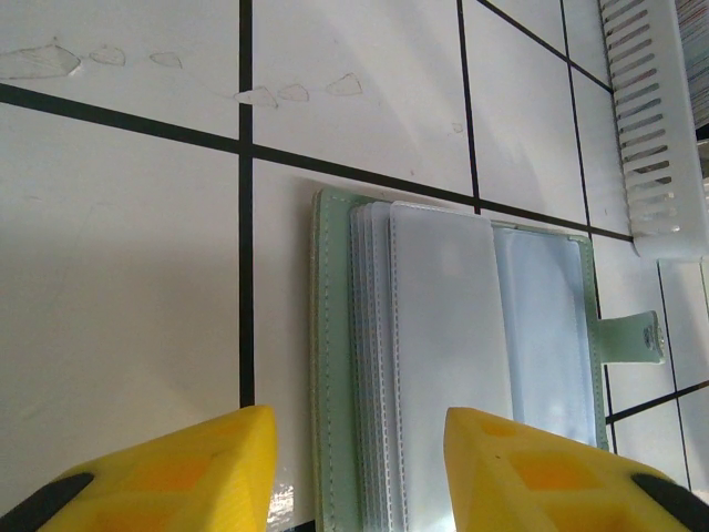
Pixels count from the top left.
The depth of the surface at <675, 233> is 9.8 in.
Measured from the camera, the farther of the surface at <617, 55> and the surface at <690, 228> is the surface at <617, 55>.
From the lens, the surface at <322, 308> is about 4.6 in away.
Measured point to point, the surface at <675, 233> and the surface at <322, 308> are 9.3 in apart.
Taking depth into account, the surface at <650, 427> and the surface at <690, 228> are 4.6 in apart.
In this photo, of the surface at <322, 63> and the surface at <697, 137>, the more distant one is the surface at <697, 137>.
The surface at <650, 427> is at a depth of 9.9 in.
